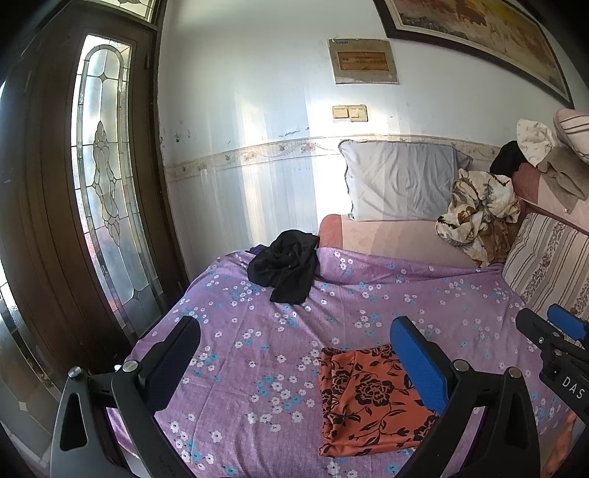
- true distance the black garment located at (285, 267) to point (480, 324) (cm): 73.4
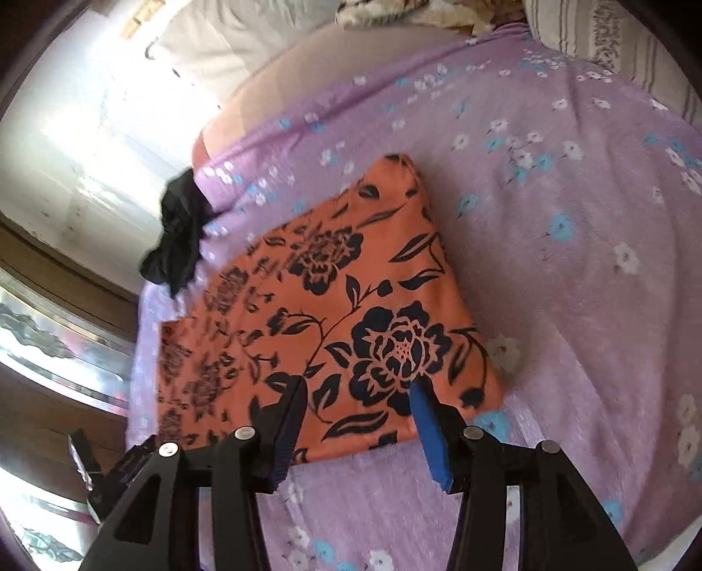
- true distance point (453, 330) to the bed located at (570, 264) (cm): 9.9
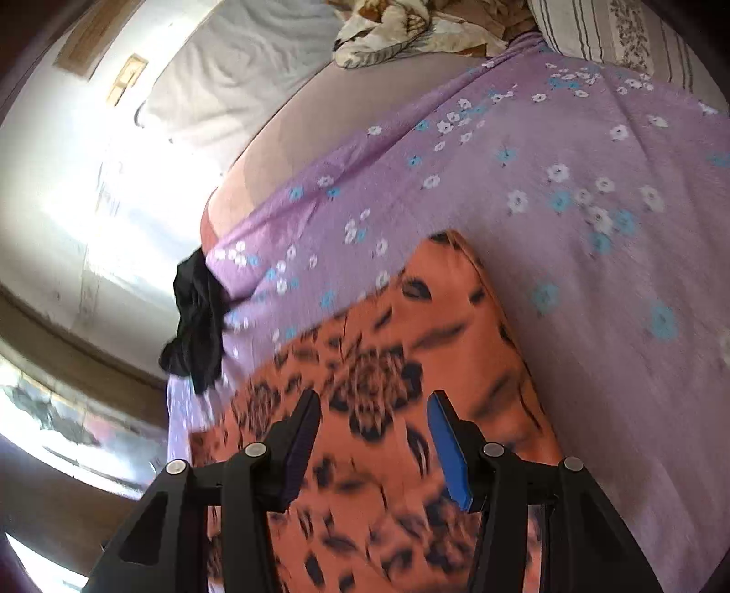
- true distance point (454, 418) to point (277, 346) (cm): 32.3
